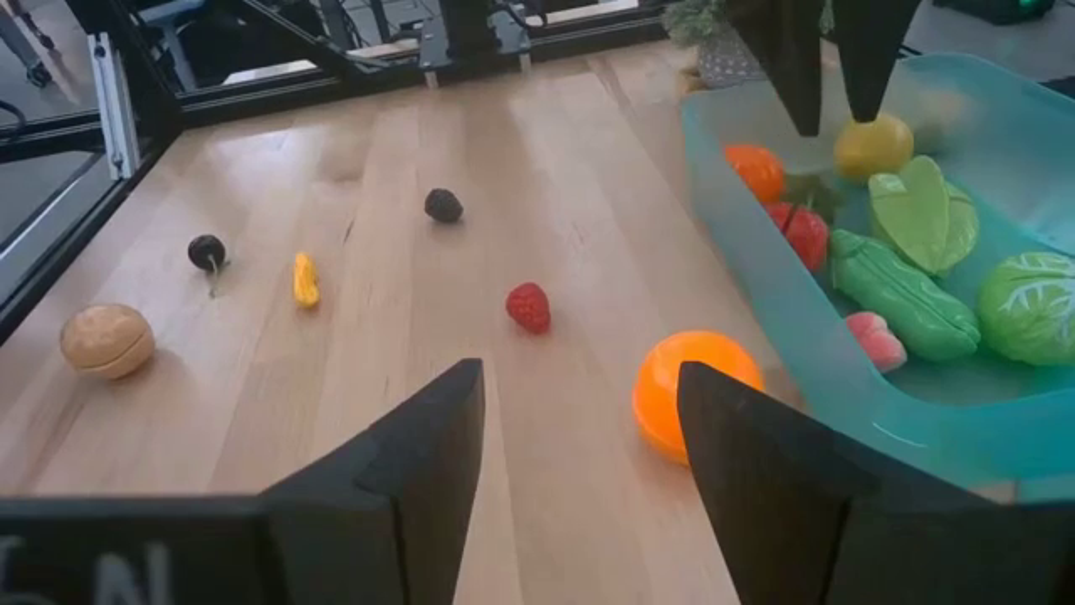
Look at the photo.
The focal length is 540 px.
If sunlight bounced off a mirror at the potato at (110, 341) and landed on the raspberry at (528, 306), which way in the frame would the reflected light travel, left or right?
right
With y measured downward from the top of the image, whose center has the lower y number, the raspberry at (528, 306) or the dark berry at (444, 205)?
the dark berry
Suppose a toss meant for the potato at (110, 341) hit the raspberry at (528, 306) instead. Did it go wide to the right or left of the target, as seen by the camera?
right
